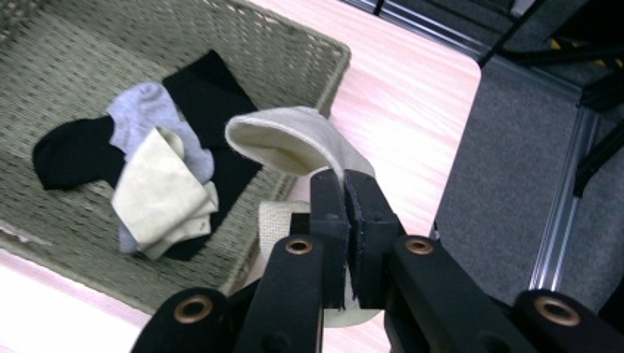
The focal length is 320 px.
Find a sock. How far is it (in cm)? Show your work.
Position in the image: (77, 159)
Opposite edges: (33, 161), (119, 151)
Size in the image = √((119 - 33)² + (161 - 151)²) = 87 px
Physical size ≈ 9.1 cm
Distance = focal length · physical size / size in the image = 320 · 9.1 / 87 = 33.5 cm
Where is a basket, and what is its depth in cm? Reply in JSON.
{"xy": [86, 47], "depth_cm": 38.0}
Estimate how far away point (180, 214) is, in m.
0.312
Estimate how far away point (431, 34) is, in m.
1.171
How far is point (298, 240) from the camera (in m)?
0.075
